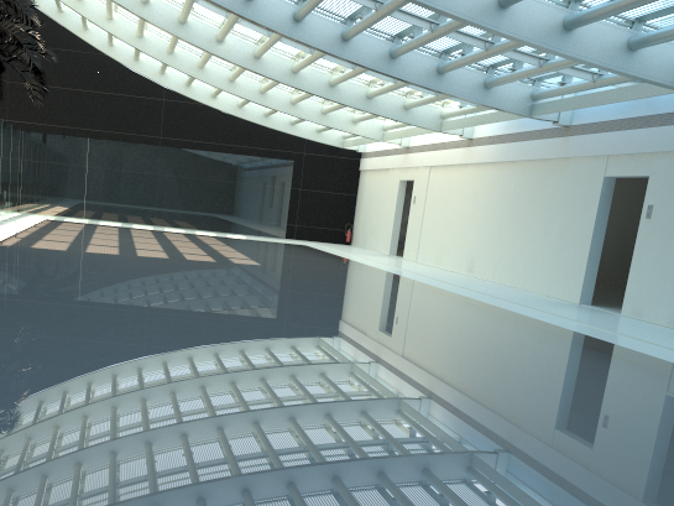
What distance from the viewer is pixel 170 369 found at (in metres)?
8.19

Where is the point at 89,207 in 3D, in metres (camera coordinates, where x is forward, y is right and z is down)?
(38.06, -8.49, -1.60)

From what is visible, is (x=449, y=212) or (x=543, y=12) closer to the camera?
(x=543, y=12)

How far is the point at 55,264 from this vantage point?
1734cm

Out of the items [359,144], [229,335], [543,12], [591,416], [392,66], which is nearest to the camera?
[591,416]

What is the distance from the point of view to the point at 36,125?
1530 inches

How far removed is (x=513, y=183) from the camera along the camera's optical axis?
1004 inches

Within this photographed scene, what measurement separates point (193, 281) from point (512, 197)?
1053 cm

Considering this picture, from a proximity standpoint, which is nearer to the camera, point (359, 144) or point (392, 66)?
point (392, 66)

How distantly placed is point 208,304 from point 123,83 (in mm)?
27254

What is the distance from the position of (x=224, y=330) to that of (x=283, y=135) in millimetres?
29936

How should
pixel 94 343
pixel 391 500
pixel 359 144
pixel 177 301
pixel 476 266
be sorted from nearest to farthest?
pixel 391 500 < pixel 94 343 < pixel 177 301 < pixel 476 266 < pixel 359 144

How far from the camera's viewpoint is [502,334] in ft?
45.7

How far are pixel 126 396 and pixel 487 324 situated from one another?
889 cm

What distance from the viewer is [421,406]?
784cm

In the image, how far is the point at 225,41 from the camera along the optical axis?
89.9 ft

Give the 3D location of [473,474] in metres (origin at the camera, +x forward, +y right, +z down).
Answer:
(5.82, 0.74, 1.17)

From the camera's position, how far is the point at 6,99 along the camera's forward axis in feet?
127

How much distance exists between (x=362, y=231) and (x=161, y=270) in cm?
2148

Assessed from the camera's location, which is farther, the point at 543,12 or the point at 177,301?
the point at 543,12

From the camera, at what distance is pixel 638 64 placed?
1647cm

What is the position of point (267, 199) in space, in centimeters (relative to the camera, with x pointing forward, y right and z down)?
(3926, -244, -179)

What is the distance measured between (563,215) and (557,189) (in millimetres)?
821
